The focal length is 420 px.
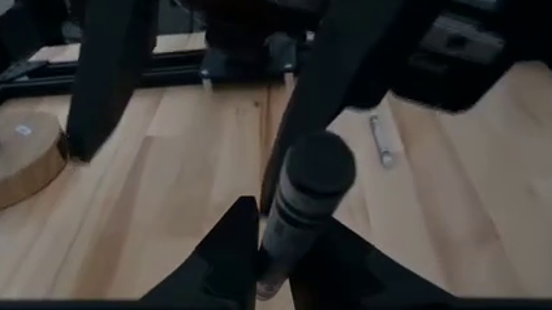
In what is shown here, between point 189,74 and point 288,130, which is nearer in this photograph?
point 288,130

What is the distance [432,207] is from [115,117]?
316mm

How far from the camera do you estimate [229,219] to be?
8.9 cm

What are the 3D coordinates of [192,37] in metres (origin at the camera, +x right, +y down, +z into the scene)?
(-0.138, -0.193, 0.678)

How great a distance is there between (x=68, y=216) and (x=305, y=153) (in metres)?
0.385

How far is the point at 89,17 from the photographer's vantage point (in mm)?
90

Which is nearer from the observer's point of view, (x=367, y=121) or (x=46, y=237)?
(x=46, y=237)

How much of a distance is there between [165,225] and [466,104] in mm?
276

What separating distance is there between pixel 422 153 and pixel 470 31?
29.2cm

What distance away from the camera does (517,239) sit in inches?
12.96

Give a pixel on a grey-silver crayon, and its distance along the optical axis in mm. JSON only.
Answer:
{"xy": [303, 199], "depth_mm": 59}

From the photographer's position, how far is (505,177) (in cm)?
38.1

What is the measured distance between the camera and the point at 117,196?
39.9cm

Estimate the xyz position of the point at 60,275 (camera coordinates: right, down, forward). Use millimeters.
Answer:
(-175, 98, 330)

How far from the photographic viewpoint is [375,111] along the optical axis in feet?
1.570

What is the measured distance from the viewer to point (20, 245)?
1.170 ft

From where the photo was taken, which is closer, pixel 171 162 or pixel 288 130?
pixel 288 130

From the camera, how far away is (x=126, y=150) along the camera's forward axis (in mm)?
460
